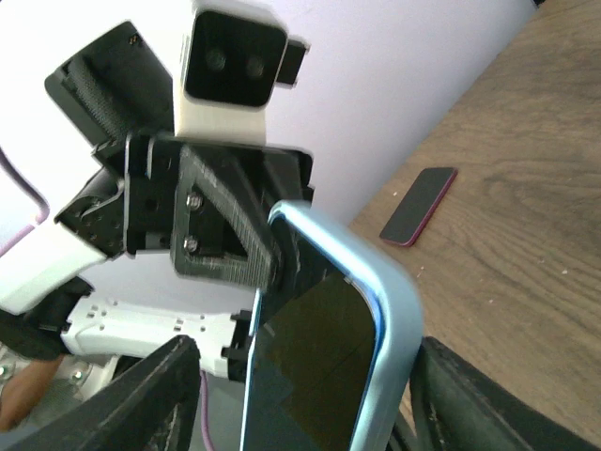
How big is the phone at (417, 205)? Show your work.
Actual size: about 14.6 cm
Opposite edges: (393, 243), (442, 167)
Size in the image = sqrt((442 - 393)^2 + (243 - 167)^2) = 90 px
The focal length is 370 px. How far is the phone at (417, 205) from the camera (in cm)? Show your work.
Depth = focal length * actual size / size in the image = 370 * 14.6 / 90 = 60.0 cm
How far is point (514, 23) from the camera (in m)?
0.71
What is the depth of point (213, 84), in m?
0.17
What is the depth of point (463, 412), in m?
0.07
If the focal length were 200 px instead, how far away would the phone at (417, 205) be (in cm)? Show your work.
Depth = focal length * actual size / size in the image = 200 * 14.6 / 90 = 32.4 cm
